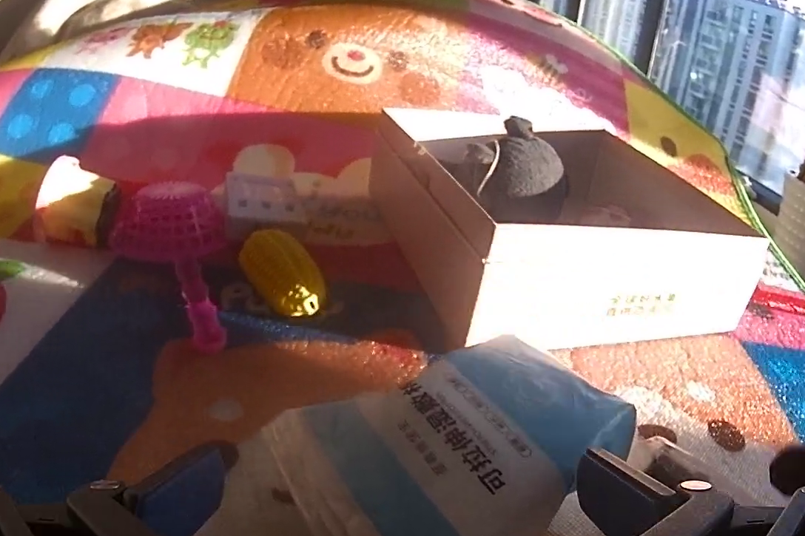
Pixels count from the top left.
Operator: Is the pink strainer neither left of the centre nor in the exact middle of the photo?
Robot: no
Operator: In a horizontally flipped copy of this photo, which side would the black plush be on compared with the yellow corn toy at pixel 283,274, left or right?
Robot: left
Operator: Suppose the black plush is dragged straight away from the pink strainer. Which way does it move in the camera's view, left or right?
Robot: right
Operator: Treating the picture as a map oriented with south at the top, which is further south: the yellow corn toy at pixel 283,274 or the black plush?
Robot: the black plush
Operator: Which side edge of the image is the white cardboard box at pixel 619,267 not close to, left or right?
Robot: left
